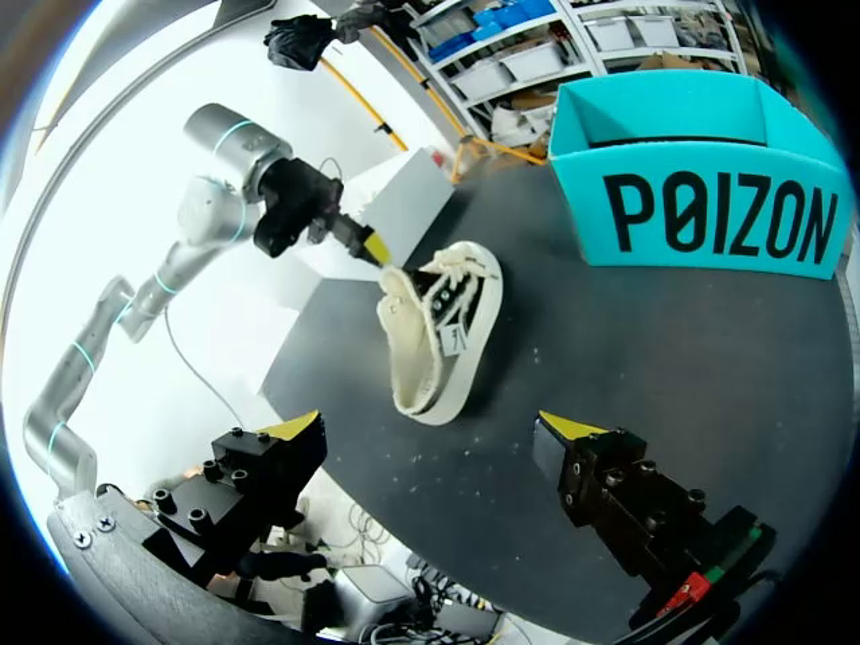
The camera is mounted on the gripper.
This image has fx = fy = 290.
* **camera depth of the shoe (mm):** 303
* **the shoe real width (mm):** 126
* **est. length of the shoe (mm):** 210
